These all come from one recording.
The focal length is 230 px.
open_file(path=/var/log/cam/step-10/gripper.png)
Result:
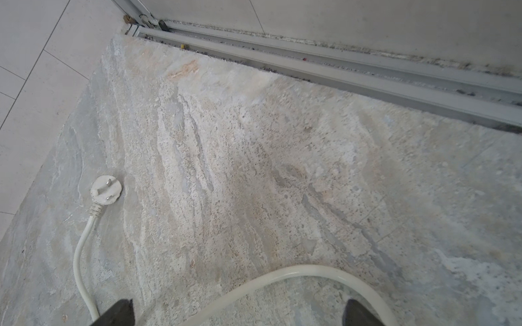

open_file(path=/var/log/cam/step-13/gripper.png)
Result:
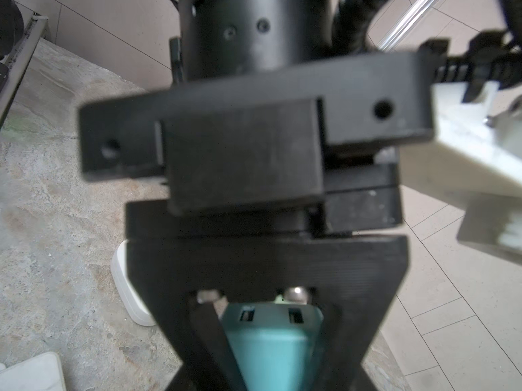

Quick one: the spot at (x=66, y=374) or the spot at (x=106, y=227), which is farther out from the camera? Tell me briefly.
Farther: the spot at (x=106, y=227)
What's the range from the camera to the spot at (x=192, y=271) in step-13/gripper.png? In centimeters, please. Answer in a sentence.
I'd estimate 5.1 centimeters.
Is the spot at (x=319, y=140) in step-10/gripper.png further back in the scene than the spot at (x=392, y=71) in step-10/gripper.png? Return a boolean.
False
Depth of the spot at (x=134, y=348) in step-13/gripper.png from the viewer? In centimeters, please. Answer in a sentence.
It's 22.9 centimeters away.
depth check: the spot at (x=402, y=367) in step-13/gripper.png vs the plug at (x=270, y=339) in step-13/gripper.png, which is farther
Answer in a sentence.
That would be the spot at (x=402, y=367) in step-13/gripper.png.
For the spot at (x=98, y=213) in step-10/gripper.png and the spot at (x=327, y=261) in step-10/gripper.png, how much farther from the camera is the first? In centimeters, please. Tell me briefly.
10.3 centimeters more distance.
